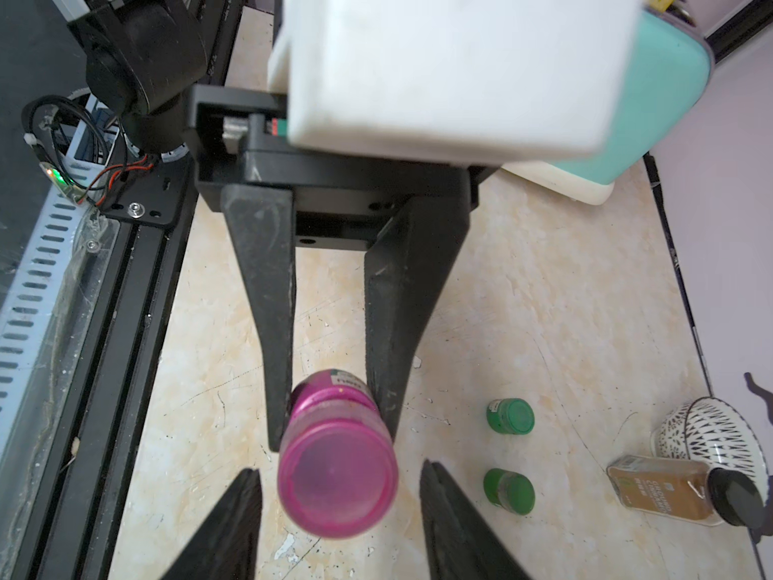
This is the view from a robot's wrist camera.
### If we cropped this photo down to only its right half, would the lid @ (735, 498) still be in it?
yes

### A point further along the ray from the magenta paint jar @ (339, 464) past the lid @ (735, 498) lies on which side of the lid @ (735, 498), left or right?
right

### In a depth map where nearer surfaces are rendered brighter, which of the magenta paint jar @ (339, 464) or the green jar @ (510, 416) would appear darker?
the green jar

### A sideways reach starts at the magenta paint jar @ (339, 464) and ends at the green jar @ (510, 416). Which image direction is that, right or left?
right

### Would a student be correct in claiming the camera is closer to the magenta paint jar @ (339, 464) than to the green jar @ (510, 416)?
yes

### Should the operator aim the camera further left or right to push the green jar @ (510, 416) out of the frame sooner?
left

